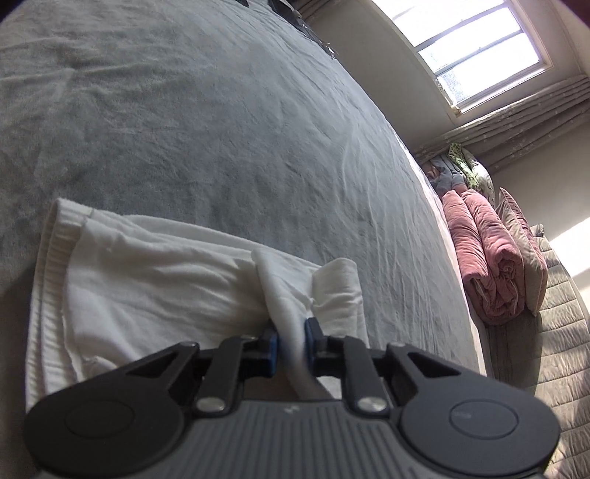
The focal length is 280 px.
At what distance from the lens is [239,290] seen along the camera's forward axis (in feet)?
0.508

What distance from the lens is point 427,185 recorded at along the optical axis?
125.1 cm

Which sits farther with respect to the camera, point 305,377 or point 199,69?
point 199,69

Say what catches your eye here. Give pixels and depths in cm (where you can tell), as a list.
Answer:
- white garment (148, 284): 11.8 cm
- ribbed hem (48, 258)
- grey bed (221, 129): 22.6 cm
- rolled pink quilt (487, 258): 96.3 cm

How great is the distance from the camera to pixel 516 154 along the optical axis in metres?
1.736

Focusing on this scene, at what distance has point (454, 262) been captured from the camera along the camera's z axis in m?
0.937

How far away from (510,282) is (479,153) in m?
1.524

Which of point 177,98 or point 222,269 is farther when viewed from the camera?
point 177,98

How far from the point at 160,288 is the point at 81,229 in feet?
0.157

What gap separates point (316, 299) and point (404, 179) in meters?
0.728

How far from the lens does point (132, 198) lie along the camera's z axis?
0.463 feet

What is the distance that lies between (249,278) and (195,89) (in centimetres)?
19.6

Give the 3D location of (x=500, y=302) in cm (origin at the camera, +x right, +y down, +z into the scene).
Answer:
(99.2, 19.6, 102.5)

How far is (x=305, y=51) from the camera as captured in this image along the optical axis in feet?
2.137

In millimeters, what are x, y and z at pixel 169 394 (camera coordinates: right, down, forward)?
(-33, 36, 63)

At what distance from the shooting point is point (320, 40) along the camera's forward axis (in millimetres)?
990

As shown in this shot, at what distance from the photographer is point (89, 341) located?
85 millimetres

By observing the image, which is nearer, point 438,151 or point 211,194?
point 211,194
